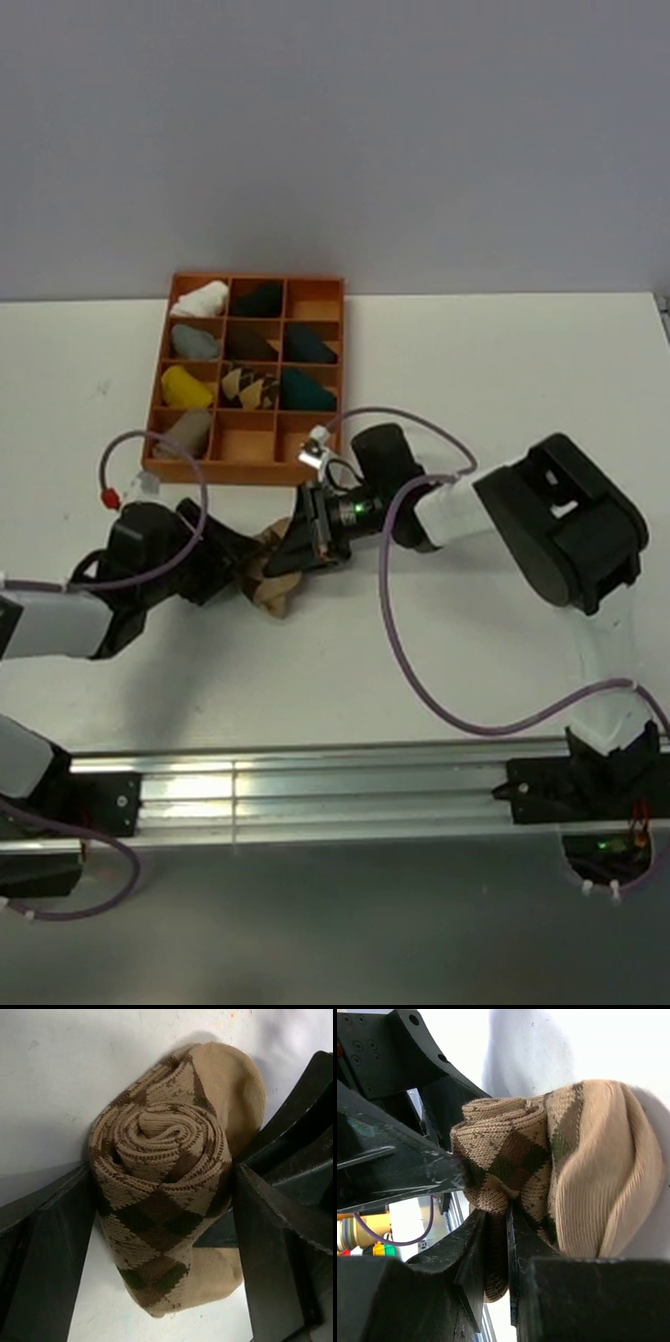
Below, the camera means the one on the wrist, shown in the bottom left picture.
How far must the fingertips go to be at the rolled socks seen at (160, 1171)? Approx. 0.6 inches.
